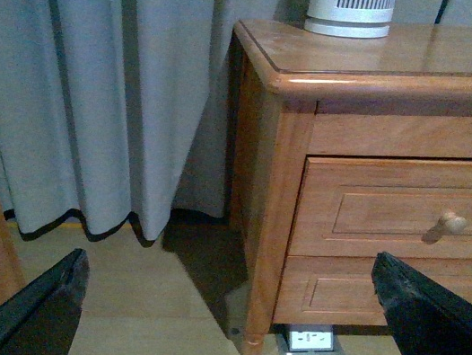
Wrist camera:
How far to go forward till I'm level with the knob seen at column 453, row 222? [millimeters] about 266 millimeters
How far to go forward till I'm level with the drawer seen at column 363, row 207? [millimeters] about 286 millimeters
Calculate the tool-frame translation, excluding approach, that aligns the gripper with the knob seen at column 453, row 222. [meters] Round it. right: 0.30 meters, then down: 0.17 meters
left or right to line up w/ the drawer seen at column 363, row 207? right
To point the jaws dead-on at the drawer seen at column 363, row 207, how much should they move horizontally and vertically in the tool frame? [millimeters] right: 194 millimeters, then down: 166 millimeters
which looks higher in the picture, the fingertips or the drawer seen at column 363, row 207 the drawer seen at column 363, row 207
